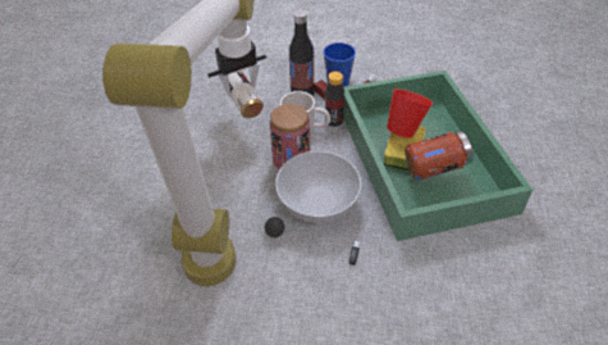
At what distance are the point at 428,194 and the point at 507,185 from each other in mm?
155

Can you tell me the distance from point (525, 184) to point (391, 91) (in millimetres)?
377

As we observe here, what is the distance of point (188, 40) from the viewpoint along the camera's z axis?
658mm

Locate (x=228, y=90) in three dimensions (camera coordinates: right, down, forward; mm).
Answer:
(-162, -175, 1081)

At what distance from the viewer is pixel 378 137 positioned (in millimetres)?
1167

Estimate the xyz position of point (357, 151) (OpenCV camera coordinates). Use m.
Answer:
(0.119, -0.046, 1.143)

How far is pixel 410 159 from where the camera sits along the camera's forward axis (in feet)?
3.364

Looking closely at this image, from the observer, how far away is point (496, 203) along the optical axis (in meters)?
0.971

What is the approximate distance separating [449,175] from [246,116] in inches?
17.62

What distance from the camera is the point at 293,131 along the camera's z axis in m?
1.012

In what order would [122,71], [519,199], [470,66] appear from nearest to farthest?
[122,71] → [519,199] → [470,66]

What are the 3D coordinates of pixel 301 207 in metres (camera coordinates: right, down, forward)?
(-0.006, 0.068, 1.038)

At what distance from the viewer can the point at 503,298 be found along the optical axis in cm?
90.9

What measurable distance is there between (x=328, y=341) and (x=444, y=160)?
0.401 metres

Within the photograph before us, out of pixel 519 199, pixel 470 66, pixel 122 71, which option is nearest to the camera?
pixel 122 71

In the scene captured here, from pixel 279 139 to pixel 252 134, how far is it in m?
0.174

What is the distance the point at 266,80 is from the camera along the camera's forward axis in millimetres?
1319

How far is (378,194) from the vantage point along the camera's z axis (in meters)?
1.049

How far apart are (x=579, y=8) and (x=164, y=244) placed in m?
1.379

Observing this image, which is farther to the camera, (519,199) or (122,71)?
(519,199)

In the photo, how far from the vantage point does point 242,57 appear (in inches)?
40.00
